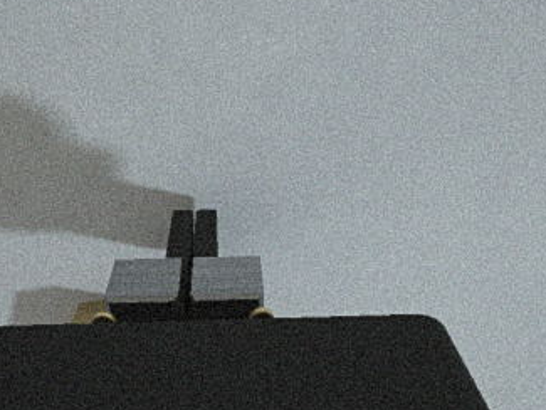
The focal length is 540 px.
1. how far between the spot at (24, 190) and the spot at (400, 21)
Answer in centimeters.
about 12.3 cm
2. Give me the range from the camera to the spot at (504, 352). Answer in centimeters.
about 20.8 cm
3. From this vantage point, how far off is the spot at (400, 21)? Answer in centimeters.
about 14.4 cm
